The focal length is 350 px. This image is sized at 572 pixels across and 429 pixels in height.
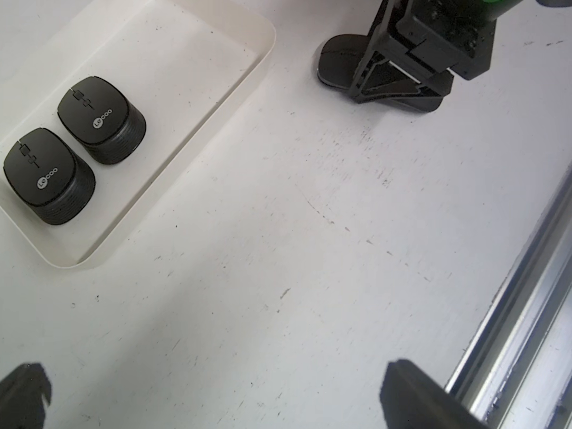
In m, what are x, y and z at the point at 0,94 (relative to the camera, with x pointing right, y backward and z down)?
(-0.272, -0.285, -0.107)

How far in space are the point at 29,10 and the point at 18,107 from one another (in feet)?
0.46

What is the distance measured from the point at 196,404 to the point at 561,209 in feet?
1.02

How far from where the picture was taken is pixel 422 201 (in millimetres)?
318

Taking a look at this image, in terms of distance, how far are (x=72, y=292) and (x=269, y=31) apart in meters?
0.28

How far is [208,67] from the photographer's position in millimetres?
341

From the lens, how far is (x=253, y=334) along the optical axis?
0.908 feet

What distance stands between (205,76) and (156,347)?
236 millimetres

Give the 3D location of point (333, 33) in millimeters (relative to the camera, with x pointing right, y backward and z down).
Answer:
(45, -362, -174)

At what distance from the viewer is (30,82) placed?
0.992 feet

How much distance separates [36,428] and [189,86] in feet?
0.99

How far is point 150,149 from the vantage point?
31.1cm

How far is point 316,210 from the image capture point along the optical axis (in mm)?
308

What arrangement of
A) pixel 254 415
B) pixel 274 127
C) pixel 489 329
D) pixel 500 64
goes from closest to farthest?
pixel 254 415, pixel 489 329, pixel 274 127, pixel 500 64

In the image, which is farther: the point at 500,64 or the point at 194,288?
the point at 500,64

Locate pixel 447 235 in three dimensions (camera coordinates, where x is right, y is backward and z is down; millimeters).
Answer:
(121, -311, 13)

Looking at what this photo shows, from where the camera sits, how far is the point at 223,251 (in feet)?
0.96

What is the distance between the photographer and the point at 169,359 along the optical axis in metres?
0.27

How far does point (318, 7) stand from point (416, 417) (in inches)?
14.66

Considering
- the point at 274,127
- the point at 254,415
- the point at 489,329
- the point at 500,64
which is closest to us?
the point at 254,415

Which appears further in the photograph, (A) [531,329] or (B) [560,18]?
(B) [560,18]

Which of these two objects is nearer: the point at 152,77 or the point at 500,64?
the point at 152,77

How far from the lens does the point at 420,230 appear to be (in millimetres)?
311
